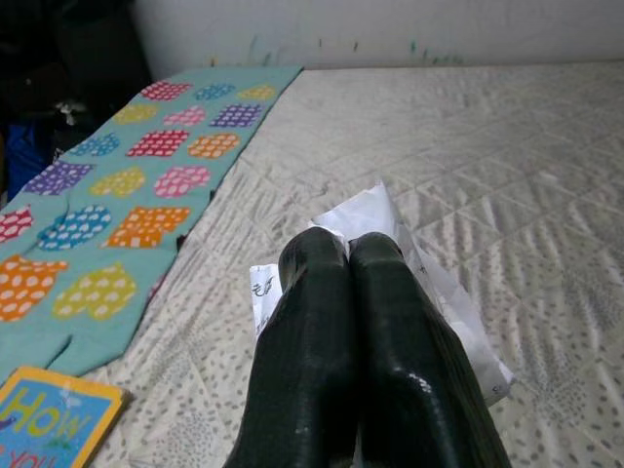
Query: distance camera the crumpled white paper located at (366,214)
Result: 121 millimetres.
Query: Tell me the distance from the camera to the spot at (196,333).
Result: 537 millimetres.
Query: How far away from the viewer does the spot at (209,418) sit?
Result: 443 millimetres.
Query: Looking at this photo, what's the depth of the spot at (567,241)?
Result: 604 millimetres.
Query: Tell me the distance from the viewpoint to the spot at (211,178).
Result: 851 millimetres.
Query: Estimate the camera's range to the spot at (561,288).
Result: 534 millimetres.
